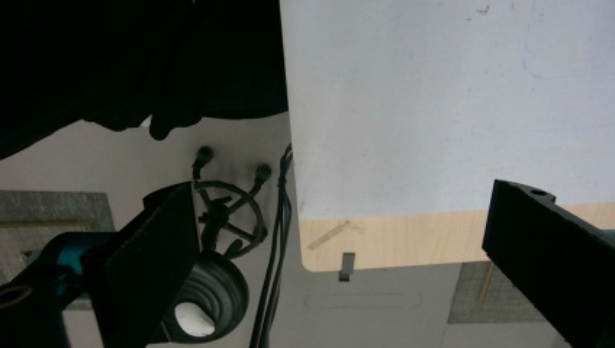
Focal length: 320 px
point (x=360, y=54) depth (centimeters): 38.0
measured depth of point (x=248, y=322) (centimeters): 145.6
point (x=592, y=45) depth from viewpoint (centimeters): 37.8
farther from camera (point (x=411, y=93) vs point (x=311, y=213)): point (x=311, y=213)
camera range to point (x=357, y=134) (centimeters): 41.7
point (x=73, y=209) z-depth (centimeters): 119.3
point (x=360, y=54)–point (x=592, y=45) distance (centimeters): 28.0
